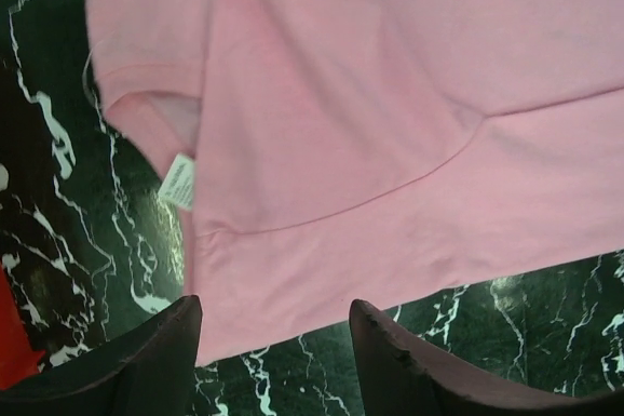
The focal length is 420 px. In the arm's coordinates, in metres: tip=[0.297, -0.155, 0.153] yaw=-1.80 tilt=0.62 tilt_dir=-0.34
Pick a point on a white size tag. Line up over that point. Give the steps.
White size tag: at (176, 190)
Spot straight below the gripper: (261, 232)
Gap right in the picture ≈ -0.055 m
Gap up in the picture ≈ 0.026 m
Picture right, in the arm's axes = (cos(yaw), sin(yaw)) = (cos(-1.80), sin(-1.80)) = (-0.227, -0.974)
Picture up, in the arm's axes = (-sin(yaw), cos(yaw)) = (0.974, -0.227)
Move = gap right × picture right + gap up × picture up = -0.055 × (-0.227, -0.974) + 0.026 × (0.974, -0.227) = (0.038, 0.048) m
Target = tip + move = (0.297, -0.155) + (0.038, 0.048) = (0.335, -0.107) m
Length of the move = √(0.038² + 0.048²) = 0.061 m
Lined up already (within 0.02 m)? 0.061 ≥ 0.02, so no
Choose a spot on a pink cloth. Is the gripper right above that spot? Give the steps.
Pink cloth: at (397, 146)
Spot straight below the gripper: (261, 232)
Gap right in the picture ≈ 0.089 m
Gap up in the picture ≈ 0.057 m
Picture right, in the arm's axes = (cos(yaw), sin(yaw)) = (cos(-1.80), sin(-1.80)) = (-0.227, -0.974)
Picture up, in the arm's axes = (-sin(yaw), cos(yaw)) = (0.974, -0.227)
Move = gap right × picture right + gap up × picture up = 0.089 × (-0.227, -0.974) + 0.057 × (0.974, -0.227) = (0.035, -0.100) m
Target = tip + move = (0.297, -0.155) + (0.035, -0.100) = (0.332, -0.255) m
Length of the move = √(0.035² + (-0.100)²) = 0.106 m
Lined up (within 0.02 m)? 0.106 ≥ 0.02, so no
